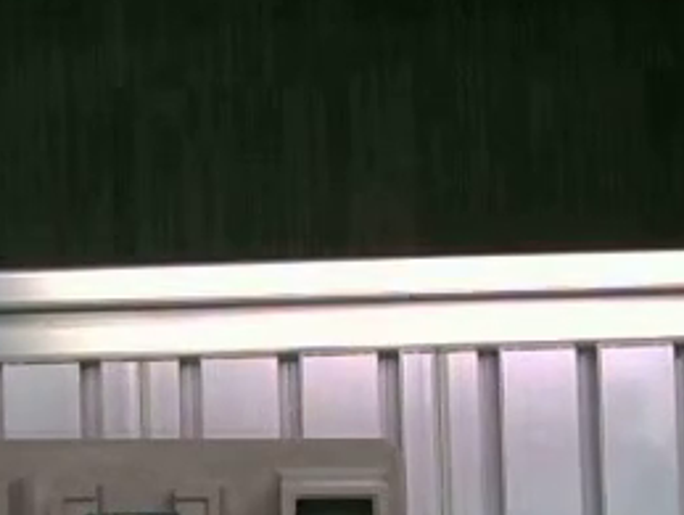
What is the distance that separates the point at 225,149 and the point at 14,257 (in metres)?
0.28

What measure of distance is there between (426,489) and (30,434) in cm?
15.9

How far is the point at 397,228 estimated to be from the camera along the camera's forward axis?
124.0 centimetres

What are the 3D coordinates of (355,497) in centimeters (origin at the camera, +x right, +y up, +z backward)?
(0.5, -9.0, -38.3)

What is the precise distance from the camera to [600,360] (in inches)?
16.54

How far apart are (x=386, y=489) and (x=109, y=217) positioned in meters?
0.88

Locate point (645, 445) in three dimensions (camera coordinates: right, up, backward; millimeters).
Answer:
(121, -75, -416)

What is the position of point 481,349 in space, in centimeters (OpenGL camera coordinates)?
(5.6, -3.8, -42.0)

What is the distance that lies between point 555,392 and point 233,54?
0.91 meters

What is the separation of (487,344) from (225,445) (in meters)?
0.11

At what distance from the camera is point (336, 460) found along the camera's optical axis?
404 millimetres

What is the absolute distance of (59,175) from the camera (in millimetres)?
1223

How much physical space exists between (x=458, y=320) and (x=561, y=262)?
1.87 inches

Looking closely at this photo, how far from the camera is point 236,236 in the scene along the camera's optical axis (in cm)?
122.7

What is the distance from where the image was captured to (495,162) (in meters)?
1.26

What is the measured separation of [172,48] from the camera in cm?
124.8

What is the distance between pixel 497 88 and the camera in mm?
1268

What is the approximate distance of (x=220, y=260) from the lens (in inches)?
48.13
